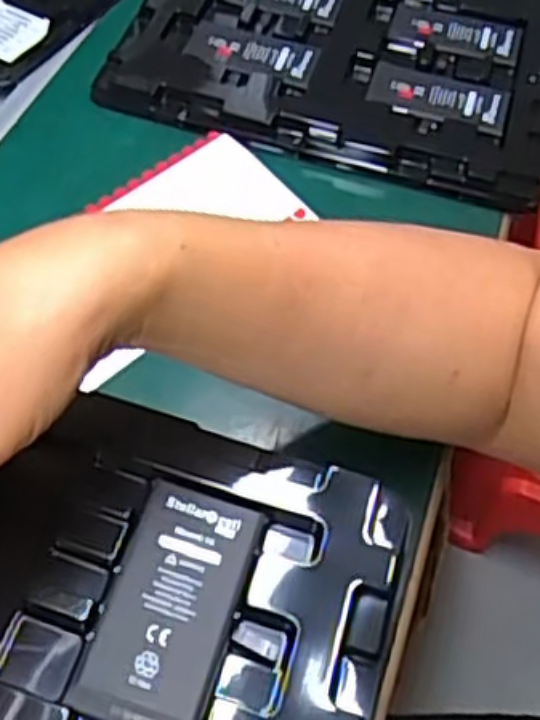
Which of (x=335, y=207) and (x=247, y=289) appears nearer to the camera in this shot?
(x=247, y=289)

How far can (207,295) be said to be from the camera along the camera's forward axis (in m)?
0.319

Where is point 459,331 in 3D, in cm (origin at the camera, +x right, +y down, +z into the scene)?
(7.3, -1.2, 38.1)

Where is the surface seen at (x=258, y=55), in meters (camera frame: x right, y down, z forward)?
(-0.007, -0.198, 0.610)

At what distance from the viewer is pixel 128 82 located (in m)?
0.568

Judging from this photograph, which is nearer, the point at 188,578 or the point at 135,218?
the point at 135,218

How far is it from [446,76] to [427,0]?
0.081 metres

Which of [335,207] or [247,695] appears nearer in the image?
[247,695]

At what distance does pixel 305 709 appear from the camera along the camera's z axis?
33.0 centimetres

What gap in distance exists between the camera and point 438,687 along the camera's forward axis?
3.979ft

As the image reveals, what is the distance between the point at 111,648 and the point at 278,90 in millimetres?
369

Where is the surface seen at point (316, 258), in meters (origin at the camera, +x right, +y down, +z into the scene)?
(0.017, -0.036, 0.345)

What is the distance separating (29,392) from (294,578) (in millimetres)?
125

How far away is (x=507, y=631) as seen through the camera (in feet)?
4.009

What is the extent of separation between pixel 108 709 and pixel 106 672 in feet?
0.037

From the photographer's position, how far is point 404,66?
617 mm

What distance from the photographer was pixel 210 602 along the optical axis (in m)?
0.351

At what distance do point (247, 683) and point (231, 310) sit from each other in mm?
126

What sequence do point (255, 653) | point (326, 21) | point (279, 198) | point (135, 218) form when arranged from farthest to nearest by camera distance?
point (326, 21)
point (279, 198)
point (255, 653)
point (135, 218)

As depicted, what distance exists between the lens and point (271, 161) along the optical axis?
0.573m

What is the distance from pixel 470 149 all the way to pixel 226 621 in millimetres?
340

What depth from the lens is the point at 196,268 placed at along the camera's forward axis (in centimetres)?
31.1

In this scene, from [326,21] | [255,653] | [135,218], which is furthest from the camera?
[326,21]
